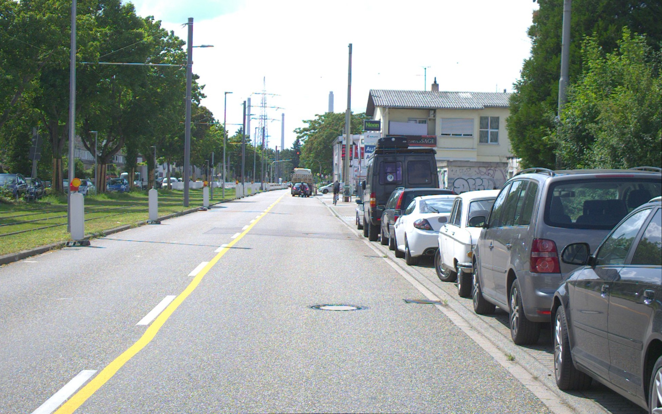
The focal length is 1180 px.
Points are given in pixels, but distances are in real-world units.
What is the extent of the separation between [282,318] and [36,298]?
12.1 feet

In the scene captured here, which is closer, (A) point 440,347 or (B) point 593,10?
(A) point 440,347

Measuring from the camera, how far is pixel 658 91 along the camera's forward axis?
100 feet

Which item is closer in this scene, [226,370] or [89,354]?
[226,370]

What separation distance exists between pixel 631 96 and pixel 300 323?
21145 mm

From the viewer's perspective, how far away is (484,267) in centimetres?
1398

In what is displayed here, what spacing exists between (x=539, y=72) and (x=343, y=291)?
25615mm

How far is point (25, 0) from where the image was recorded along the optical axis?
58.6 m

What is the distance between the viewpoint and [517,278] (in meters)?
11.4

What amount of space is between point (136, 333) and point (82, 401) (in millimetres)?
3274

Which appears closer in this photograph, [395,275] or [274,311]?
[274,311]

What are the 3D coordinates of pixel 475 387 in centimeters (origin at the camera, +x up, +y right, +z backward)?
(-141, 113, -907)

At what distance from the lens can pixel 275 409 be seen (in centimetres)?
808

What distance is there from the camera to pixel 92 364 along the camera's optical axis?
32.8 ft

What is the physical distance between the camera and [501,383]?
9.19 m

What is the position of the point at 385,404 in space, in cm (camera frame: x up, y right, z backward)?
(-141, 40, -836)

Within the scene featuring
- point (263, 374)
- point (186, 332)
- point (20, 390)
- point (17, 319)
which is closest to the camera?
point (20, 390)

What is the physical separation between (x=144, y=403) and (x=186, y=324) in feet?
14.7

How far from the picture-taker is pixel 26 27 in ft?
186

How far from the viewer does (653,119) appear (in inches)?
1213

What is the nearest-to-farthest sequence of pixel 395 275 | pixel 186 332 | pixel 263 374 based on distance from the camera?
pixel 263 374
pixel 186 332
pixel 395 275

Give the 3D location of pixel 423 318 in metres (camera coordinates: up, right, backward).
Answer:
(-1.33, 1.09, -13.60)

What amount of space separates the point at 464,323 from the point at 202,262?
9.11 meters
